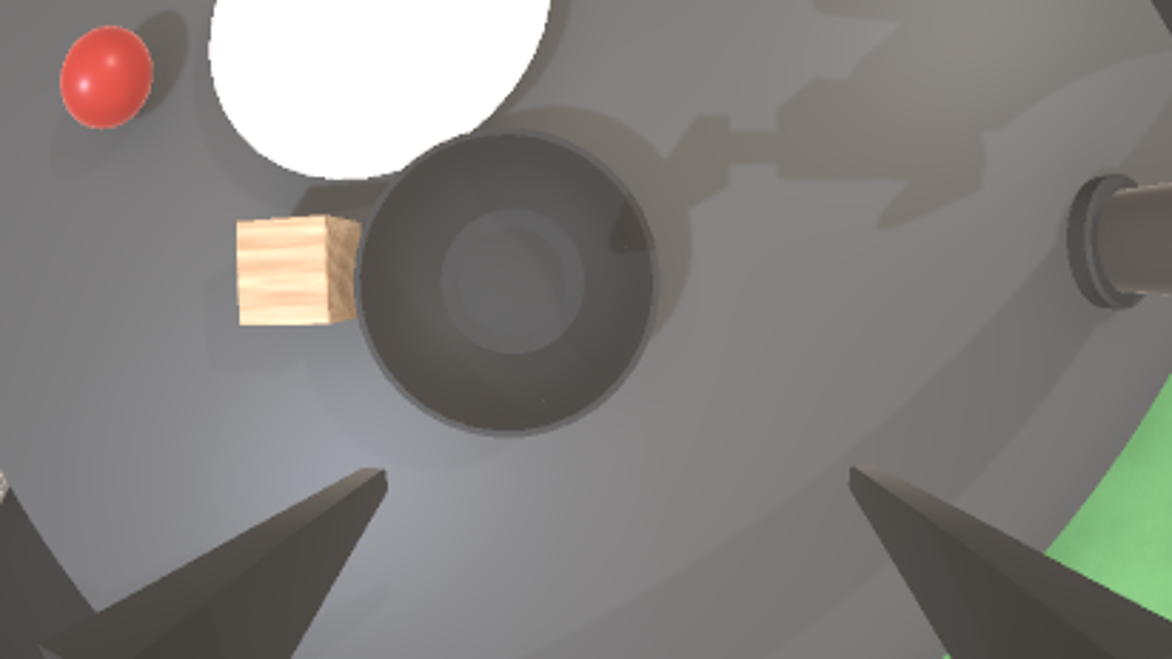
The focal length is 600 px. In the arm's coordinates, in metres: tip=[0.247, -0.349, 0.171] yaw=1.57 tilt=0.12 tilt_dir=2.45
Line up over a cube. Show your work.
Cube: pixel (297, 269)
Going straight down, the gripper lands at: (596, 384)
Offset right in the picture ≈ -0.128 m
Offset up in the picture ≈ 0.050 m
Picture right, in the arm's axes = (cos(yaw), sin(yaw)) = (cos(1.57), sin(1.57)) = (0.001, 1.000)
Picture up, in the arm's axes = (-sin(yaw), cos(yaw)) = (-1.000, 0.001)
Move = offset right × picture right + offset up × picture up = -0.128 × (0.001, 1.000) + 0.050 × (-1.000, 0.001) = (-0.050, -0.128) m
Goal = tip + move = (0.247, -0.349) + (-0.050, -0.128) = (0.197, -0.477) m
Distance to move = √((-0.050)² + (-0.128)²) = 0.137 m
Lined up before moving (within 0.02 m)? 0.137 ≥ 0.02, so no
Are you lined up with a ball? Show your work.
Ball: pixel (106, 78)
Going straight down, the gripper lands at: (596, 384)
Offset right in the picture ≈ -0.256 m
Offset up in the picture ≈ 0.150 m
Picture right, in the arm's axes = (cos(yaw), sin(yaw)) = (cos(1.57), sin(1.57)) = (0.001, 1.000)
Picture up, in the arm's axes = (-sin(yaw), cos(yaw)) = (-1.000, 0.001)
Move = offset right × picture right + offset up × picture up = -0.256 × (0.001, 1.000) + 0.150 × (-1.000, 0.001) = (-0.150, -0.256) m
Goal = tip + move = (0.247, -0.349) + (-0.150, -0.256) = (0.097, -0.605) m
Distance to move = √((-0.150)² + (-0.256)²) = 0.297 m
Lined up (within 0.02 m)? 0.297 ≥ 0.02, so no
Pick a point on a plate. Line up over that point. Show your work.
Plate: pixel (380, 15)
Going straight down, the gripper lands at: (596, 384)
Offset right in the picture ≈ -0.110 m
Offset up in the picture ≈ 0.181 m
Picture right, in the arm's axes = (cos(yaw), sin(yaw)) = (cos(1.57), sin(1.57)) = (0.001, 1.000)
Picture up, in the arm's axes = (-sin(yaw), cos(yaw)) = (-1.000, 0.001)
Move = offset right × picture right + offset up × picture up = -0.110 × (0.001, 1.000) + 0.181 × (-1.000, 0.001) = (-0.181, -0.110) m
Goal = tip + move = (0.247, -0.349) + (-0.181, -0.110) = (0.066, -0.459) m
Distance to move = √((-0.181)² + (-0.110)²) = 0.212 m
Lined up before moving (within 0.02 m)? 0.212 ≥ 0.02, so no
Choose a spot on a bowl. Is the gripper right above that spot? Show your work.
Bowl: pixel (506, 283)
Going straight down, the gripper lands at: (596, 384)
Offset right in the picture ≈ -0.041 m
Offset up in the picture ≈ 0.042 m
Picture right, in the arm's axes = (cos(yaw), sin(yaw)) = (cos(1.57), sin(1.57)) = (0.001, 1.000)
Picture up, in the arm's axes = (-sin(yaw), cos(yaw)) = (-1.000, 0.001)
Move = offset right × picture right + offset up × picture up = -0.041 × (0.001, 1.000) + 0.042 × (-1.000, 0.001) = (-0.042, -0.041) m
Goal = tip + move = (0.247, -0.349) + (-0.042, -0.041) = (0.205, -0.390) m
Distance to move = √((-0.042)² + (-0.041)²) = 0.059 m
Lined up (within 0.02 m)? 0.059 ≥ 0.02, so no
